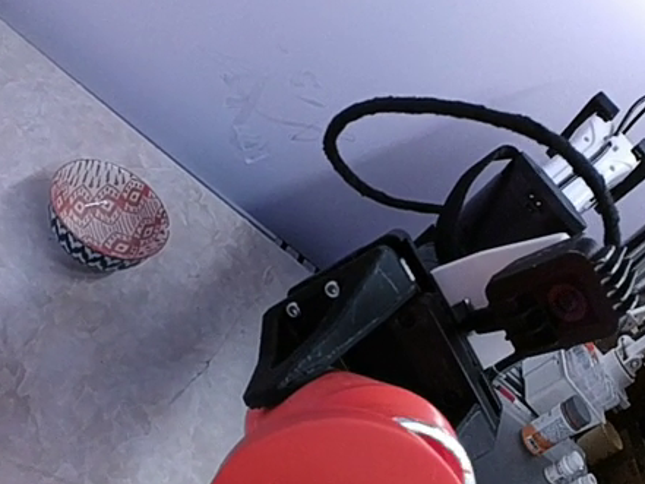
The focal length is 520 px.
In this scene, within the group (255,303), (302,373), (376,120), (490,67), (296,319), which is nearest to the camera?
(302,373)

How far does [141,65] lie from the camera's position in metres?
0.68

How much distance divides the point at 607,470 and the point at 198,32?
3.62 m

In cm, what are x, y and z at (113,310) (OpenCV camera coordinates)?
(-18.2, 5.8, 42.3)

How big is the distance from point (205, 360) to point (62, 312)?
13.8 cm

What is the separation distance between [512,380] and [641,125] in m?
0.49

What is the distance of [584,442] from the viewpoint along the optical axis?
2.83m

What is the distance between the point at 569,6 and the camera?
54.7 cm

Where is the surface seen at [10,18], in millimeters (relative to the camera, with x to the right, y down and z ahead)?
(-494, -362, 669)

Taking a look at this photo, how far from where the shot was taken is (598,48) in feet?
1.84

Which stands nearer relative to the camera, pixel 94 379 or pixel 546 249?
pixel 546 249

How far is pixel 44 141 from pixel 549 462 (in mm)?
854

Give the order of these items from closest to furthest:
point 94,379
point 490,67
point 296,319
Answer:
point 296,319 → point 94,379 → point 490,67

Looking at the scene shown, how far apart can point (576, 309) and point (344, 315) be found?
0.08m

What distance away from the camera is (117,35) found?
66.2cm

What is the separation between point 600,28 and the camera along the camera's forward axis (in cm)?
54.9

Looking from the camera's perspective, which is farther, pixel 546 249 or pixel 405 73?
pixel 405 73

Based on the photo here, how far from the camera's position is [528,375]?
34.08 inches

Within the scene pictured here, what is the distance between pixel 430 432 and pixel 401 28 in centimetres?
59.7

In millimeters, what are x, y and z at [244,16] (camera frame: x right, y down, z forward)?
(-101, -294, 627)

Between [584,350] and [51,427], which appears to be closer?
[51,427]

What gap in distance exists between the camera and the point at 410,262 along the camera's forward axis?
0.723 ft

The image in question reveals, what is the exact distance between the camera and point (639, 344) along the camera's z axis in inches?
44.42
